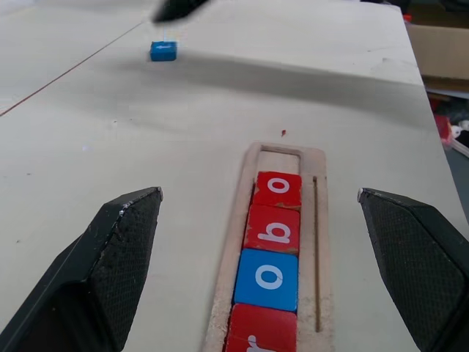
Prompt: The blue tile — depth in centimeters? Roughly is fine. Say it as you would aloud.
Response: thirty-four centimetres

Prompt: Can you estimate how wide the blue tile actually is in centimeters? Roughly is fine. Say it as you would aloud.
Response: three centimetres

